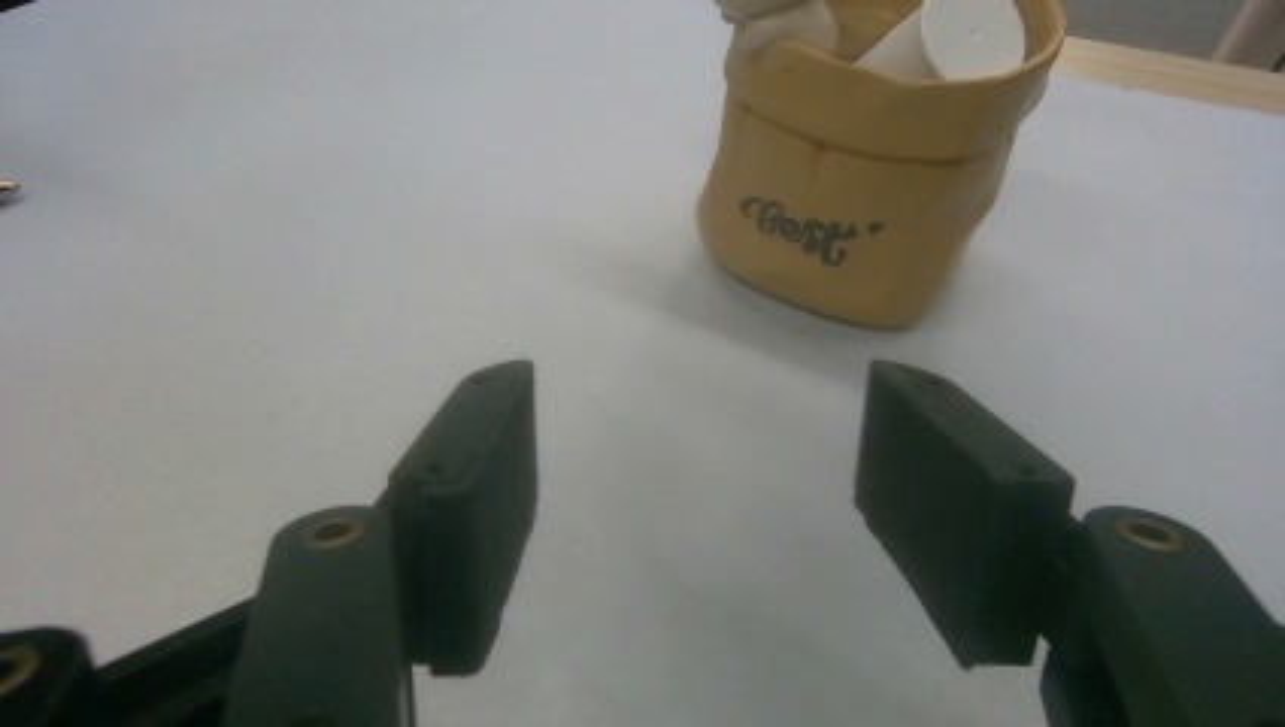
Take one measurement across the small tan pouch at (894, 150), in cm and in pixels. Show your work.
Real size ≈ 7.1 cm
Edges: (722, 116), (1001, 172)
Size in pixels = √((1001 - 722)² + (172 - 116)²) = 285 px
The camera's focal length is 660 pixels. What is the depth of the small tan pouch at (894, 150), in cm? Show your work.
Distance from the camera = focal length × real size / size in pixels = 660 × 7.1 / 285 = 16.4 cm
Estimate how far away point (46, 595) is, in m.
0.154
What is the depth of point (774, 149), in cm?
16.8
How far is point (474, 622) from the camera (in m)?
0.072
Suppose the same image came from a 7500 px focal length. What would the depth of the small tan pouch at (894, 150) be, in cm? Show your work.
Distance from the camera = focal length × real size / size in pixels = 7500 × 7.1 / 285 = 186.8 cm
